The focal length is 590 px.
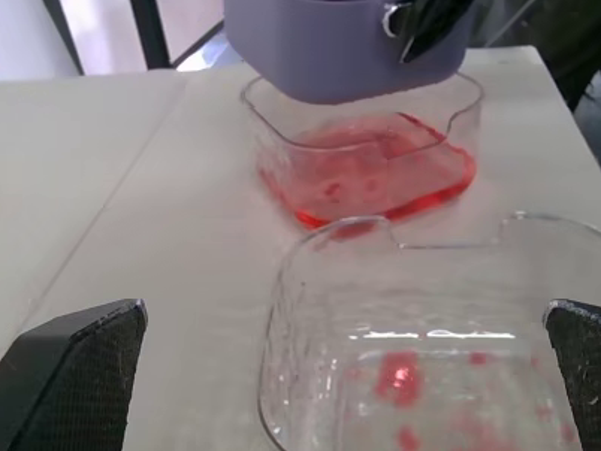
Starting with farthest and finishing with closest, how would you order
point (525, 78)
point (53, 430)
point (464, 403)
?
point (525, 78), point (464, 403), point (53, 430)

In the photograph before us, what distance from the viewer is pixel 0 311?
37.7cm

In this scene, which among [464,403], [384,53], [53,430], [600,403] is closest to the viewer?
[53,430]

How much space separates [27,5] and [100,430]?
1.291 meters

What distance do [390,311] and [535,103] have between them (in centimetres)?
29.9

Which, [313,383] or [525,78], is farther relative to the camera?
[525,78]

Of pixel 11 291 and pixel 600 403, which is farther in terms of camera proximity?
pixel 11 291

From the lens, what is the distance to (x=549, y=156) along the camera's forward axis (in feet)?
1.493

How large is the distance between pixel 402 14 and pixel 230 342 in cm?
20.3

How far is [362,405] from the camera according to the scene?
27.8 centimetres

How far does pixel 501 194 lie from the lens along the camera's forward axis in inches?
16.32

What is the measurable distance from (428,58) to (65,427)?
0.332 m

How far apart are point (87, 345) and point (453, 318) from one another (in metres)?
0.272

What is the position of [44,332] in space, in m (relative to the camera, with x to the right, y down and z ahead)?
(-0.034, 0.014, 0.077)

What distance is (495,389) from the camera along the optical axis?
0.909ft

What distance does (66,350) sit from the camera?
7.1cm

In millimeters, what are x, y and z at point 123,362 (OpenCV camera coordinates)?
(-27, 21, 87)

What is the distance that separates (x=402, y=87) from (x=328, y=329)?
0.512 feet

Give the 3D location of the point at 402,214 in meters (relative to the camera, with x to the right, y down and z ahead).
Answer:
(0.070, -0.007, 0.409)

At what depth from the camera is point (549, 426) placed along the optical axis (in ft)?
0.839

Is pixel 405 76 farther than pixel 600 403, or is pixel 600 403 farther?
pixel 405 76

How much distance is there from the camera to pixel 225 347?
0.318 metres

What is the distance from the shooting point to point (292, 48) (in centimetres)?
34.2
